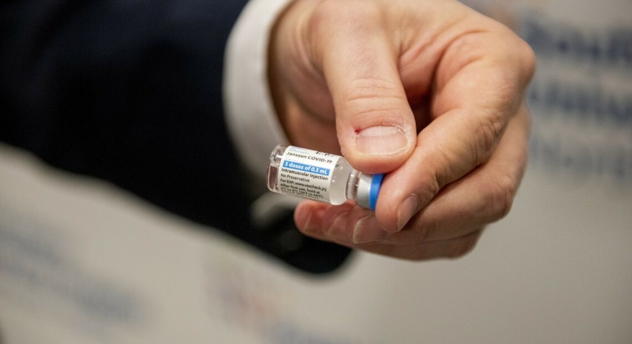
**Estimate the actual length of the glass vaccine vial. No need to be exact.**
About 4 cm.

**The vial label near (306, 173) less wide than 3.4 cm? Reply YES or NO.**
YES.

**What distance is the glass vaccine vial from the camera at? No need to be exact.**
About 26 cm.

